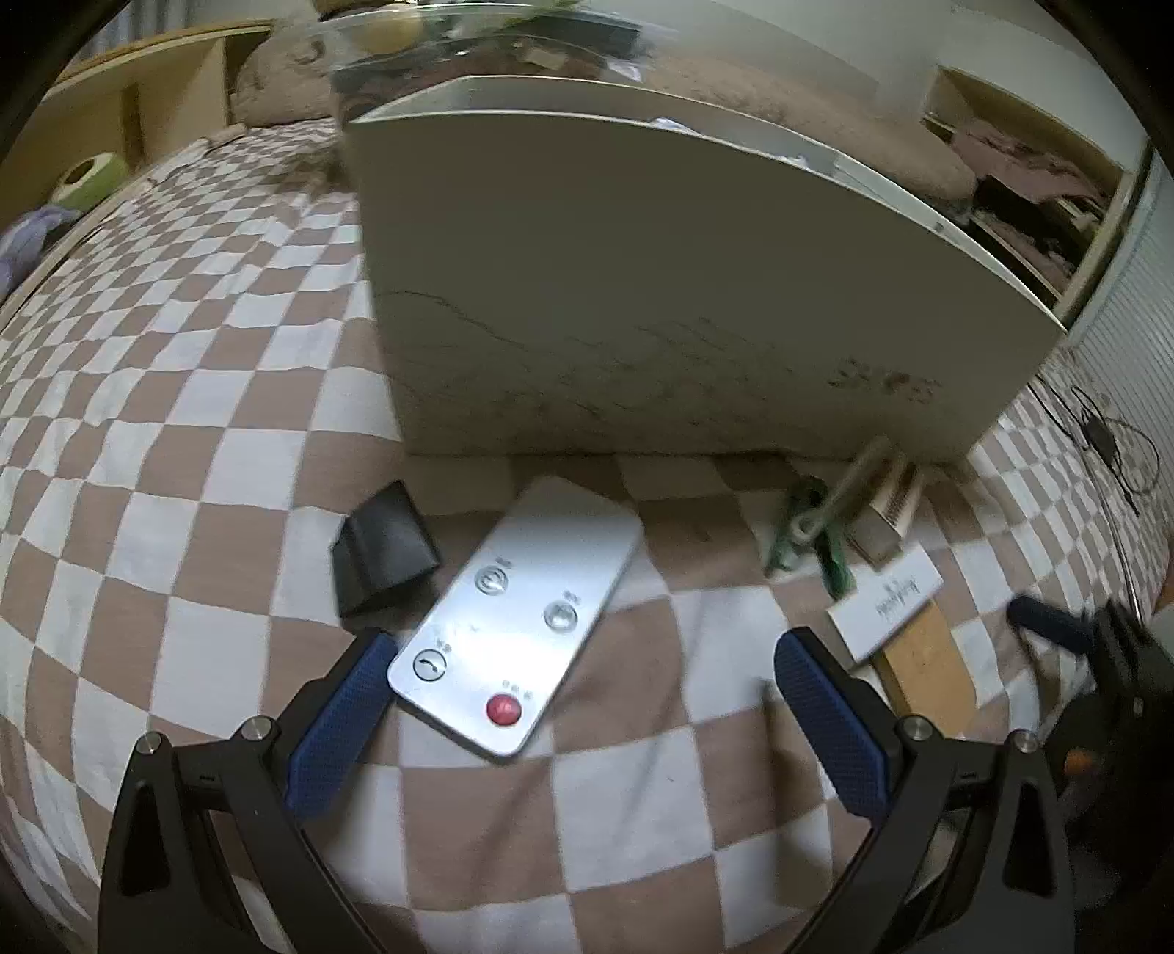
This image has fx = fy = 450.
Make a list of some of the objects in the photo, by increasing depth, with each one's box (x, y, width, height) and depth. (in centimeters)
1. white cardboard box: [345, 76, 717, 386]; 10.0 cm
2. white remote control: [387, 476, 255, 281]; 10.5 cm
3. wooden block: [872, 602, 105, 135]; 11.8 cm
4. white eraser: [829, 545, 114, 118]; 11.8 cm

